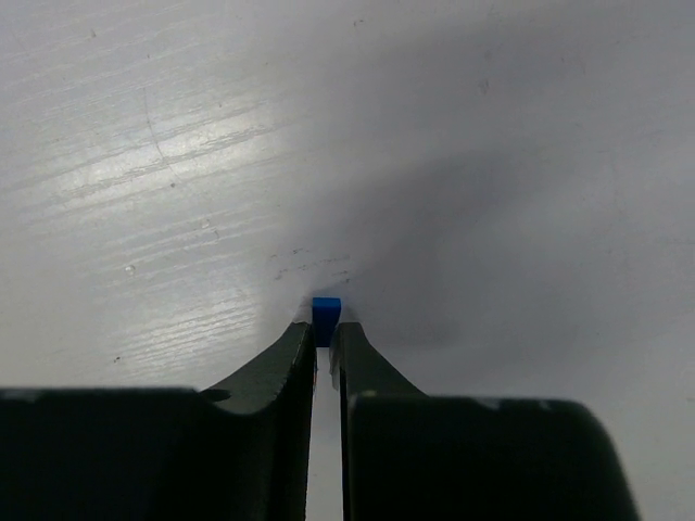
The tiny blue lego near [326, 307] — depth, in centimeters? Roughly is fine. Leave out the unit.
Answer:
14
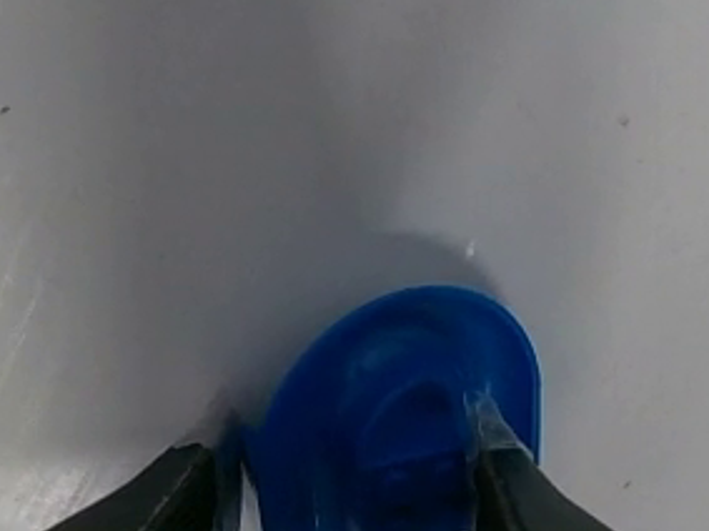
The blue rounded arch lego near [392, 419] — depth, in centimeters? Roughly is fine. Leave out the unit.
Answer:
15
